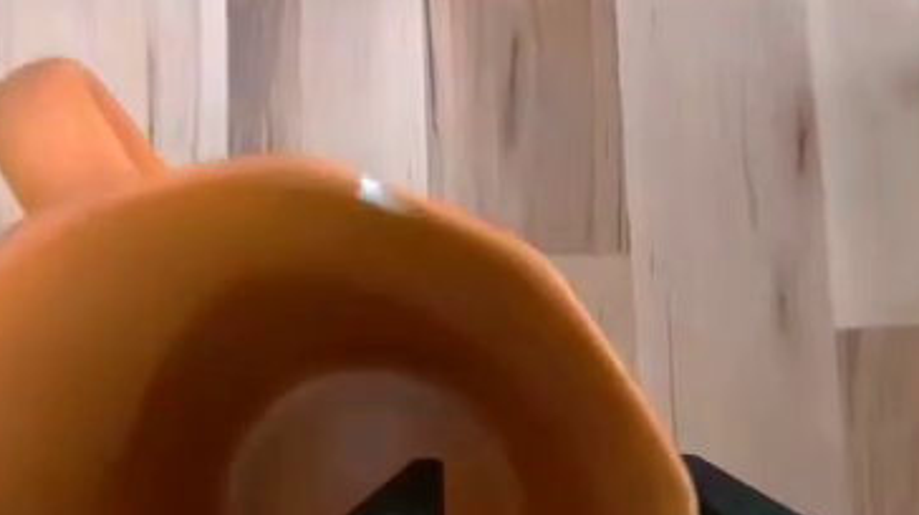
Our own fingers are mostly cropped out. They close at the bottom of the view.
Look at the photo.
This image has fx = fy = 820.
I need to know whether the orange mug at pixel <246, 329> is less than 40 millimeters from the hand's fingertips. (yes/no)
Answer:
No.
